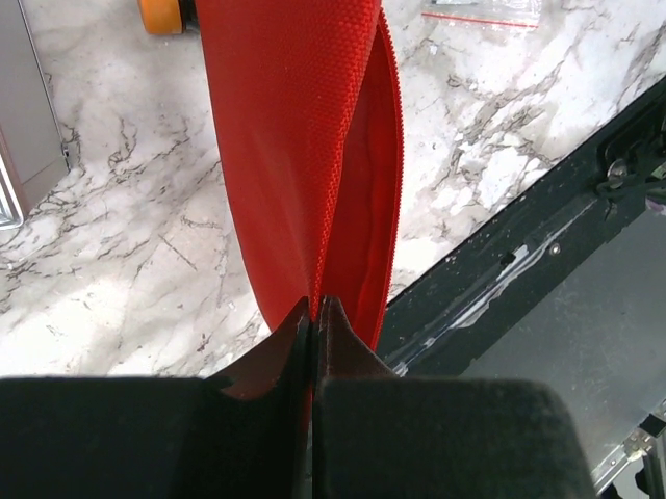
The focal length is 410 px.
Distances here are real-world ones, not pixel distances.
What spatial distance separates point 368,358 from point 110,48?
0.696 ft

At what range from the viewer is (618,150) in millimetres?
391

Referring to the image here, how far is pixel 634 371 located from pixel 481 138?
1.549 ft

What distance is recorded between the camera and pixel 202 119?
0.234m

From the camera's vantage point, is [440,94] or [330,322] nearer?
[330,322]

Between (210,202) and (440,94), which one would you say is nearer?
(210,202)

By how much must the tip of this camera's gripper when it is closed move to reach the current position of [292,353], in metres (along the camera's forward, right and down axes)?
(-0.059, -0.003, 0.003)

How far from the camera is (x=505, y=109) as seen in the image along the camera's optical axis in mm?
327

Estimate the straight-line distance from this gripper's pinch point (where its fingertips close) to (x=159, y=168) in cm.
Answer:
14.4

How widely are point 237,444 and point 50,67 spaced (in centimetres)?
23.2

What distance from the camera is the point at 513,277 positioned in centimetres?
39.4

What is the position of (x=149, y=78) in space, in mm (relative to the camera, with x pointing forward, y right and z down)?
(217, -101, -95)

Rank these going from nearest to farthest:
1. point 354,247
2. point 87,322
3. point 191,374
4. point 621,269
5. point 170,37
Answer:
1. point 354,247
2. point 170,37
3. point 87,322
4. point 191,374
5. point 621,269

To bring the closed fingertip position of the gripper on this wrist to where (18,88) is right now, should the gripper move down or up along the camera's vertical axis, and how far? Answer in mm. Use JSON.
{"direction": "up", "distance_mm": 79}

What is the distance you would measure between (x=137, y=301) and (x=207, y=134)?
0.112 metres

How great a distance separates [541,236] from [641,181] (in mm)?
140

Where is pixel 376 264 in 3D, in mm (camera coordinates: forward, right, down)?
(169, 16, 4)

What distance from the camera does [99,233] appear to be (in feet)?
0.757

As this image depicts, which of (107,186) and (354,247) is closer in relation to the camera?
(354,247)

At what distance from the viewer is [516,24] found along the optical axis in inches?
12.01

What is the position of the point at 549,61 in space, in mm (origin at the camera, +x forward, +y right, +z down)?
(331, 175, -158)

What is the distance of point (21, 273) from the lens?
8.68 inches

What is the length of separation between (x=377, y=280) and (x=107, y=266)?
0.166 meters

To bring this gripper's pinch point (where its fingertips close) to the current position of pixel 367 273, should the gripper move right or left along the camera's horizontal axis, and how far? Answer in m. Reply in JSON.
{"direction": "right", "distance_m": 0.020}

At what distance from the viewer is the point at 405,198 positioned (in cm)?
31.2

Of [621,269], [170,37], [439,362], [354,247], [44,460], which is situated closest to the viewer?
[44,460]

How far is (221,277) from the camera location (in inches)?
10.63
